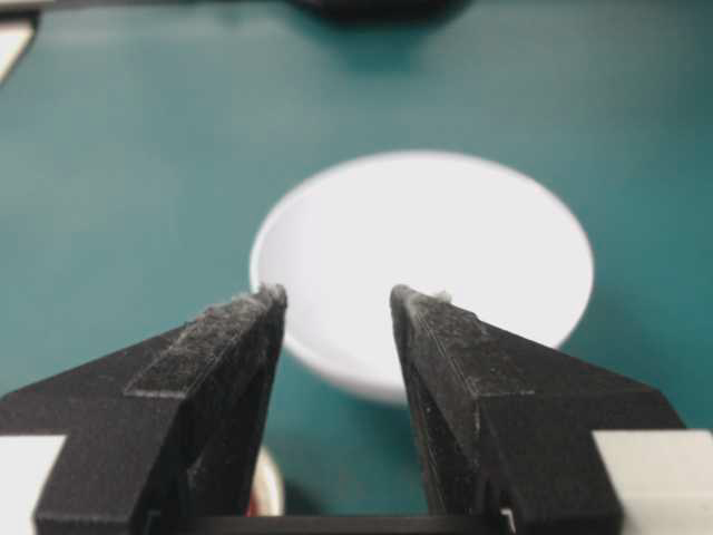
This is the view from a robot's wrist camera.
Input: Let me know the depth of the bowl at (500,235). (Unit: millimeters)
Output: 384 mm
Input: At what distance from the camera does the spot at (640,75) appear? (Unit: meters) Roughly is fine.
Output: 0.57 m
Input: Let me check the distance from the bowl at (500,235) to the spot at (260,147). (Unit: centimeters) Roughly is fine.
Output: 21 cm
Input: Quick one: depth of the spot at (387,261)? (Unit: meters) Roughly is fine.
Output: 0.40 m
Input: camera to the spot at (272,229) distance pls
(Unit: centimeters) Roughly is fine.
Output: 35 cm
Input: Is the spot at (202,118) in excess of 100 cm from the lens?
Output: no
